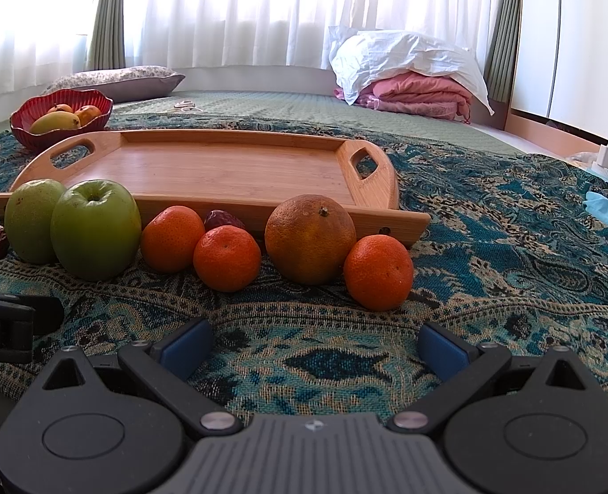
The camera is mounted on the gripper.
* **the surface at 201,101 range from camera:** 1064 mm
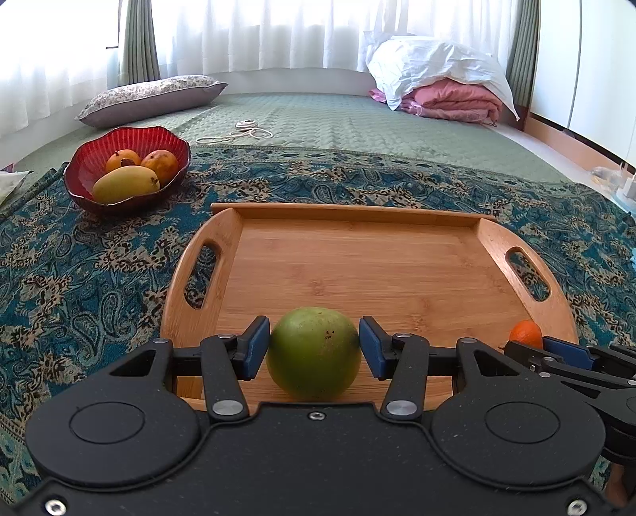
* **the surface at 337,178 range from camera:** 478 mm
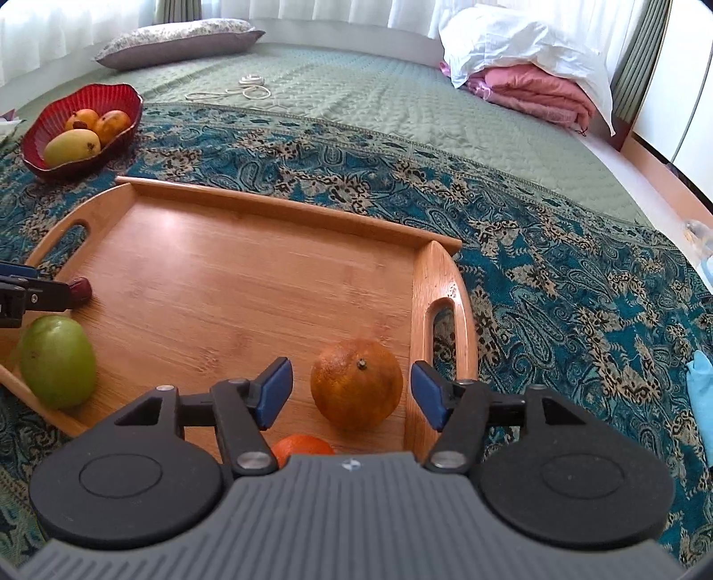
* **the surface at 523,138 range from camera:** 722 mm
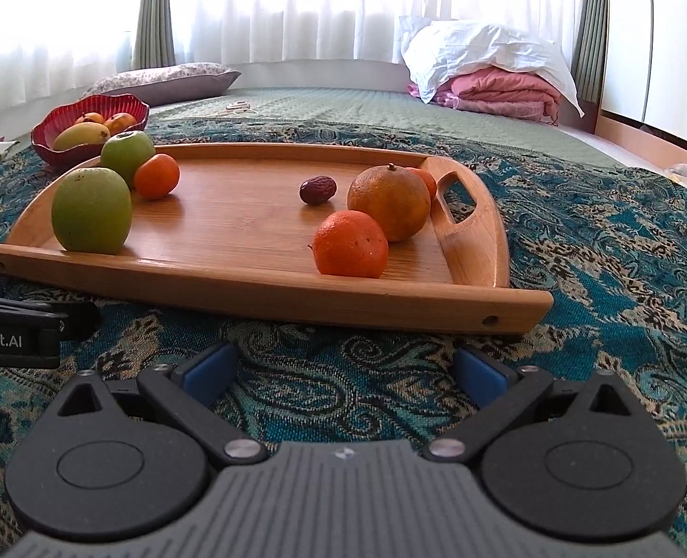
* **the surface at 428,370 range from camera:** 146 mm
